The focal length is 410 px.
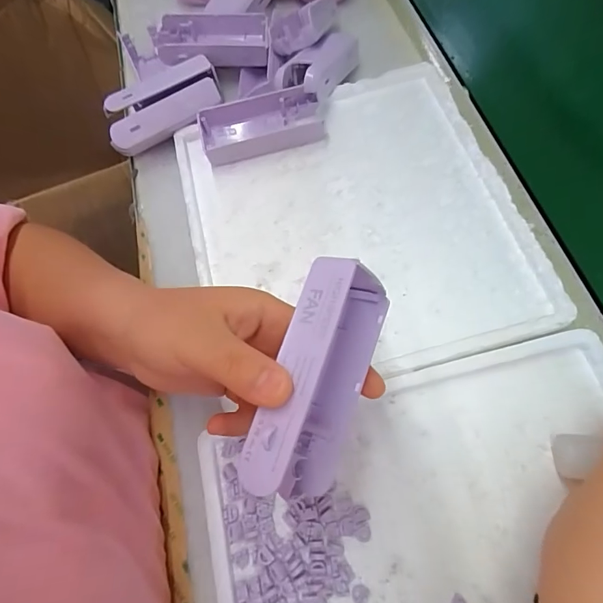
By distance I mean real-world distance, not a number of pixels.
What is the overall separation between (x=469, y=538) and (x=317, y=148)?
319 millimetres

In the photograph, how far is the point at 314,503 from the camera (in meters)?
0.251

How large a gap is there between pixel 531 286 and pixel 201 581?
294 millimetres

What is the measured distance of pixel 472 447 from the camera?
0.854 feet

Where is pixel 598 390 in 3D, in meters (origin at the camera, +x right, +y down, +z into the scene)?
(0.191, 0.057, 0.265)

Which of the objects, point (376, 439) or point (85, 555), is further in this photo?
point (376, 439)

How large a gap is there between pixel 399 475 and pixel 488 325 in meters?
0.117

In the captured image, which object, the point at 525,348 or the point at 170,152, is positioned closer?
the point at 525,348

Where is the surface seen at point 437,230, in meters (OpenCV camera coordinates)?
(0.107, -0.056, 0.325)

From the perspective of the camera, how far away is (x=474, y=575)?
0.233 metres

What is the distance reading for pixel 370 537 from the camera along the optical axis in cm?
24.7

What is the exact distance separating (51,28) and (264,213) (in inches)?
28.05

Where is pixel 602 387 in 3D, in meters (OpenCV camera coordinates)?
(0.194, 0.055, 0.266)

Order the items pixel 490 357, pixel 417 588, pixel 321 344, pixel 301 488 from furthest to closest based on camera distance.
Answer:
pixel 490 357 > pixel 417 588 > pixel 301 488 > pixel 321 344

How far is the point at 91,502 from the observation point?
0.640ft

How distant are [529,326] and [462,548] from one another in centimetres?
14.7

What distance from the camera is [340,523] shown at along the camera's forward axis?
0.246 metres

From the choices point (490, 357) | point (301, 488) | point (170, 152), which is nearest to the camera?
point (301, 488)

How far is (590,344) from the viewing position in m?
0.272

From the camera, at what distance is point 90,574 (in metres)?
0.175

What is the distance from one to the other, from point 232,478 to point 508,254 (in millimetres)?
252

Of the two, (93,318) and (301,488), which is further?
(93,318)

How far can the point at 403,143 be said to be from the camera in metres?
0.360
